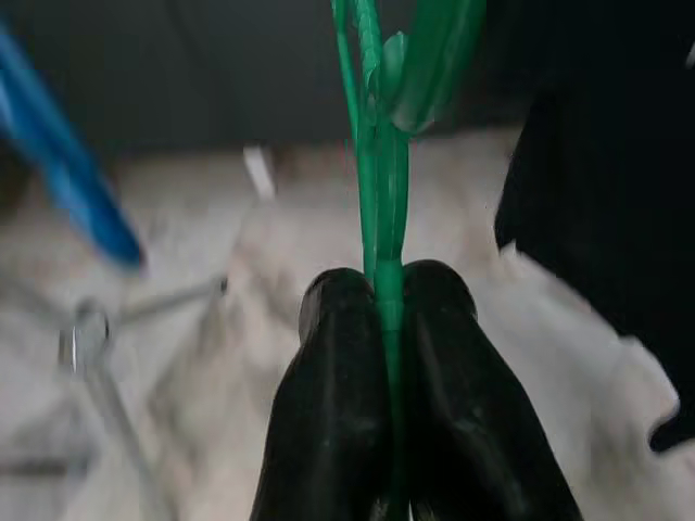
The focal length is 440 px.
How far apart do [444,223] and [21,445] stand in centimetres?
89.1

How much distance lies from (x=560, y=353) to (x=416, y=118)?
0.825m

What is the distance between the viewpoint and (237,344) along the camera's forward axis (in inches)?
32.74

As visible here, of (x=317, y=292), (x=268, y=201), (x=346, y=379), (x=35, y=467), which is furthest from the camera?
(x=268, y=201)

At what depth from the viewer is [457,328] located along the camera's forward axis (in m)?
0.068

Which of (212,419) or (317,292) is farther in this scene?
(212,419)

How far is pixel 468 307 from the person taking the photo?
2.97 inches

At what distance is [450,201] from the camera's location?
929 mm

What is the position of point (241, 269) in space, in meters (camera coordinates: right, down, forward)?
(-0.226, 0.018, 0.908)

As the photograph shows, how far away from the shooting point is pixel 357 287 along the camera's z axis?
0.079m

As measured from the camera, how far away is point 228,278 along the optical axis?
900 millimetres

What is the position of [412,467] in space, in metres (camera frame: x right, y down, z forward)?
(0.009, 0.032, 0.068)

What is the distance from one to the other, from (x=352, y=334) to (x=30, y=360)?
3.380 feet

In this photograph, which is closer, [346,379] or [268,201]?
[346,379]

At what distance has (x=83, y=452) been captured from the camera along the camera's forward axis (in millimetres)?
770

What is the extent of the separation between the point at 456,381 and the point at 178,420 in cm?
82.8

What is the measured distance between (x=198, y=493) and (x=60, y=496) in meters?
0.244

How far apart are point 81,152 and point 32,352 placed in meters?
0.940

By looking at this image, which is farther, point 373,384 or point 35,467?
point 35,467

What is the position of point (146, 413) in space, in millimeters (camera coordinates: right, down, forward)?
(-370, 273, 790)

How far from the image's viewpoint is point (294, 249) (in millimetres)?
916

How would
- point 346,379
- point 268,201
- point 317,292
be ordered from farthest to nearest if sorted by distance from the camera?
point 268,201, point 317,292, point 346,379

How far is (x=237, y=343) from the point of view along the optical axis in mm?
833
